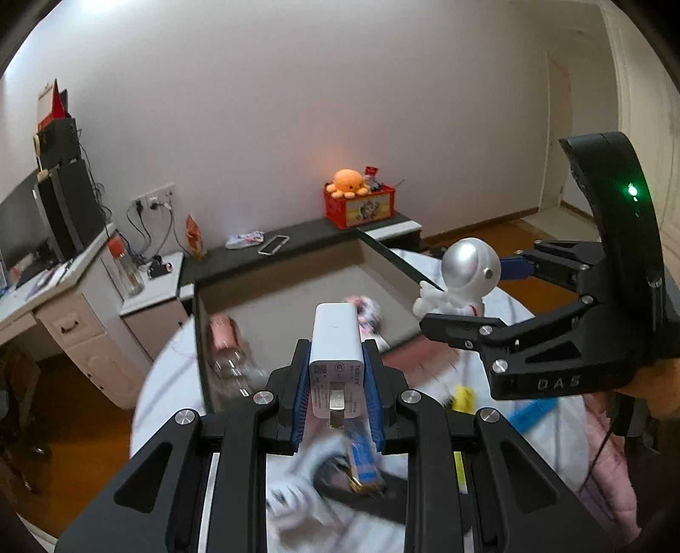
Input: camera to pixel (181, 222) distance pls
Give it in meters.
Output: 1.121 meters.
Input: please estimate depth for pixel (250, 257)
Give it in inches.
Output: 44.5 inches.
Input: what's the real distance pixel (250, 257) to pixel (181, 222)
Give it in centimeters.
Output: 42.5 centimeters.
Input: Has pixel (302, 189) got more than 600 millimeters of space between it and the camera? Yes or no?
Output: Yes.
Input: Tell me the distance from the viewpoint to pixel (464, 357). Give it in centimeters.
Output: 27.1 centimeters.
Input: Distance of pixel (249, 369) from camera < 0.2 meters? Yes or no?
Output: No.
